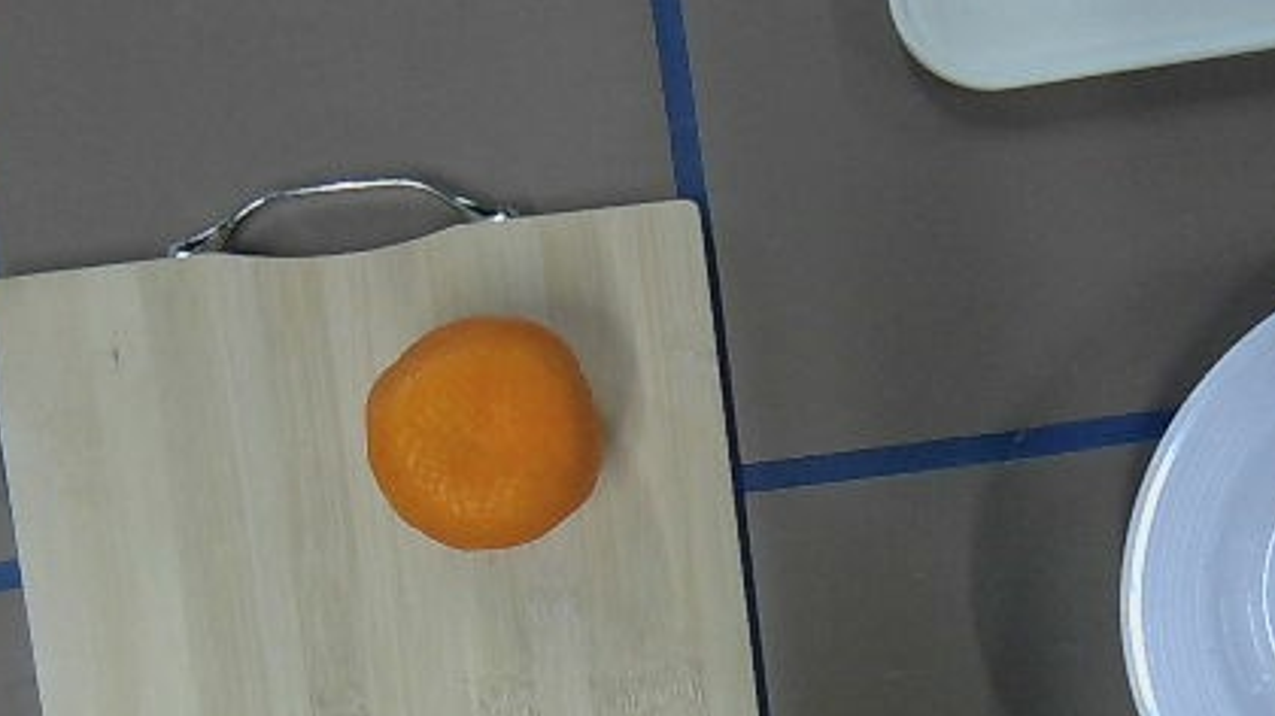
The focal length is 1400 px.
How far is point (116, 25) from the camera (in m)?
0.47
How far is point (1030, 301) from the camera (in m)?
0.48
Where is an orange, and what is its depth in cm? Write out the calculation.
Location: (484, 426)
Edges: (443, 328), (521, 542)
Span in pixels = √((521 − 443)² + (542 − 328)²) = 228 px
Real span ≈ 6.8 cm
Distance from the camera = focal length × real span / span in pixels = 1400 × 6.8 / 228 = 41.8 cm
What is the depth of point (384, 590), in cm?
48.4
